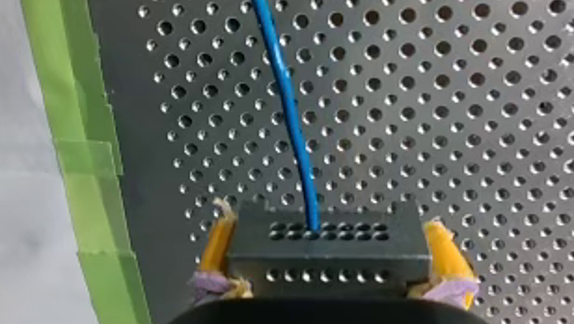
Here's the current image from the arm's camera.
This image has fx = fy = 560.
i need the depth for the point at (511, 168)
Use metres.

0.347

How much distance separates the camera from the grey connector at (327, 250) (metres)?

0.115

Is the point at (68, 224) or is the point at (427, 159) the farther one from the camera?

point at (68, 224)

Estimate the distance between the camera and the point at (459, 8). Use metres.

0.305

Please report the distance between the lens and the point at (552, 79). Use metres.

0.319

